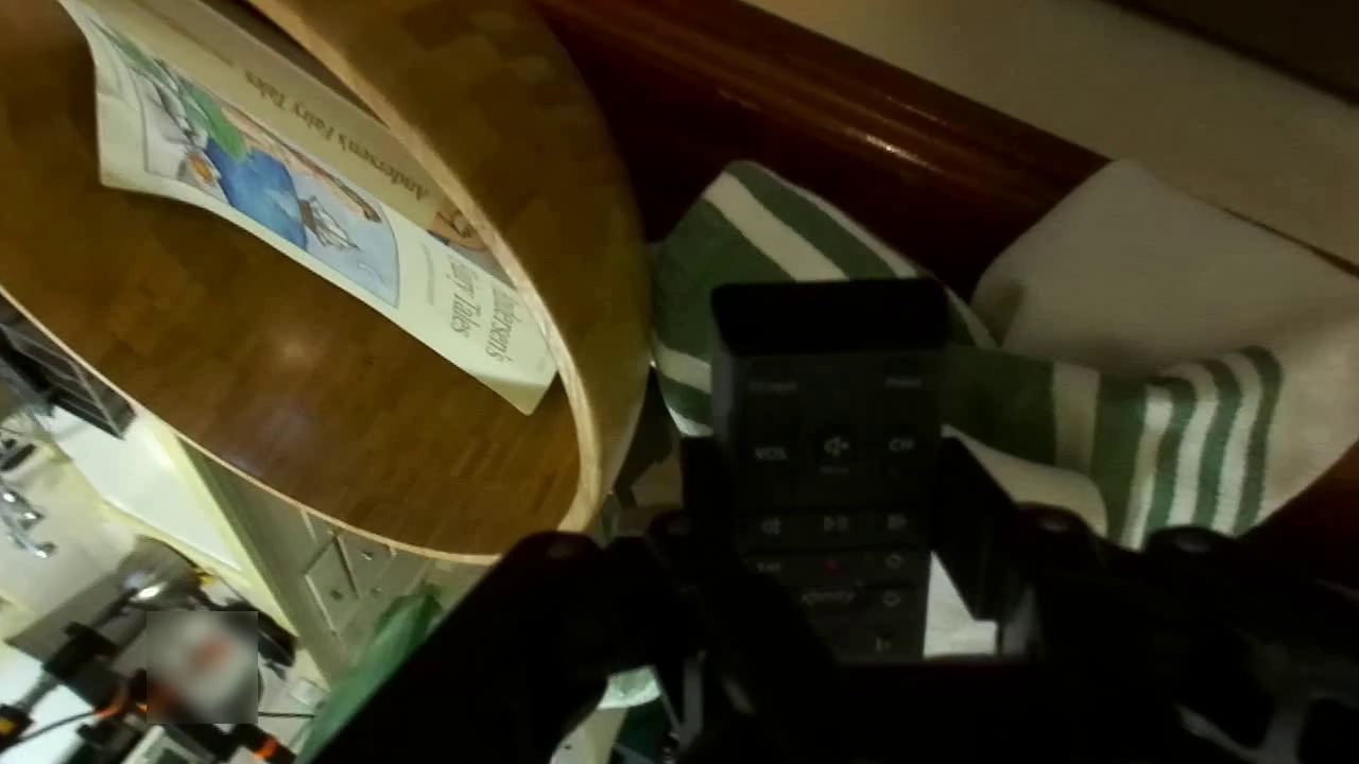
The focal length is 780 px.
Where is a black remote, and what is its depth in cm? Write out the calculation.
Pixel: (828, 359)
Opposite edges: (728, 471), (932, 471)
Span in the image = 932 − 728 = 204 px
Actual span ≈ 4.1 cm
Depth = focal length × actual span / span in the image = 780 × 4.1 / 204 = 15.7 cm
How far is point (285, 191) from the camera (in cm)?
28.5
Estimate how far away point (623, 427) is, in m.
0.240
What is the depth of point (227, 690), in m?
1.827
